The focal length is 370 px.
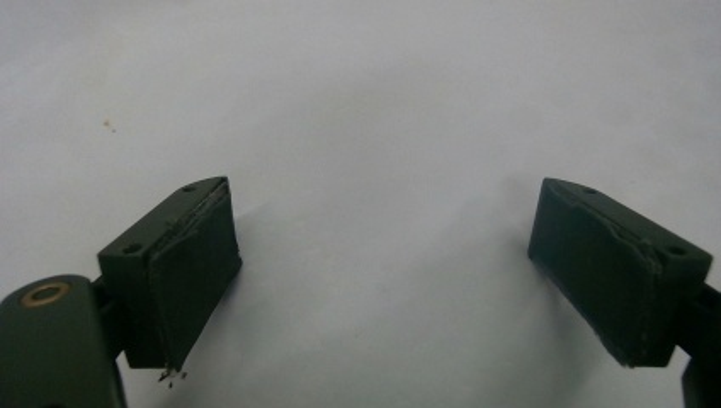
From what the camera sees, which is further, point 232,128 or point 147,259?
point 232,128

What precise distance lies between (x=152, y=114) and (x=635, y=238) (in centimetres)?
13.5

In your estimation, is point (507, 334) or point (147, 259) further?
point (507, 334)

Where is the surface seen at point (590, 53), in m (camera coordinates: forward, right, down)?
(0.136, 0.086, -0.056)

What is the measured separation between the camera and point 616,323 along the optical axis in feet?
0.223

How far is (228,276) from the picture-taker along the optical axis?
0.094 m

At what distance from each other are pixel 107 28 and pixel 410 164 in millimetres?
124

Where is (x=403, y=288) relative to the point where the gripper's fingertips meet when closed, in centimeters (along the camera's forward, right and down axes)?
(-1.1, 0.2, 2.1)

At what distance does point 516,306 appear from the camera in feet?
0.327

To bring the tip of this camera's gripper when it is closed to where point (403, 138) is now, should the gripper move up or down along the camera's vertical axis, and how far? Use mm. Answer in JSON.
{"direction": "up", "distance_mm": 23}

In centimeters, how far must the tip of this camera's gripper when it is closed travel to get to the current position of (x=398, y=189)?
0.7

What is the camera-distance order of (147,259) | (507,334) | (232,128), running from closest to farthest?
(147,259), (507,334), (232,128)

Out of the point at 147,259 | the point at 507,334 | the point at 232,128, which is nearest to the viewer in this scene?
the point at 147,259

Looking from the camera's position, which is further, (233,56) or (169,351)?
(233,56)

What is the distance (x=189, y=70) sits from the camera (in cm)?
12.9

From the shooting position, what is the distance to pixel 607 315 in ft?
0.230

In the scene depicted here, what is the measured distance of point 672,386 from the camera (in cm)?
8.7

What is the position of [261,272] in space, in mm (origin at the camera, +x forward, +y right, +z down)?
(102, -27, 19)

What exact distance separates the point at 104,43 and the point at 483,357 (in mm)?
164

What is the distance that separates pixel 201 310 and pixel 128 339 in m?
0.015

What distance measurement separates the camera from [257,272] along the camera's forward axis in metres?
0.102

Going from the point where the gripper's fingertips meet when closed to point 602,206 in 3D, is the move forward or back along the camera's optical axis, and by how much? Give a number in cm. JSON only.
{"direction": "back", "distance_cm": 3.7}

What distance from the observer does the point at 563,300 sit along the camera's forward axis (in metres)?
0.101

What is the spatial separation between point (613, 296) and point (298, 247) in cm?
7.4

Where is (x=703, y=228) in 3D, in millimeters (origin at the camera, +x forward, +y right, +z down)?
(109, 102, 7)

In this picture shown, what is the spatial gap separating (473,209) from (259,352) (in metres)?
0.072

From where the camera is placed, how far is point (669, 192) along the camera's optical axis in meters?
0.114
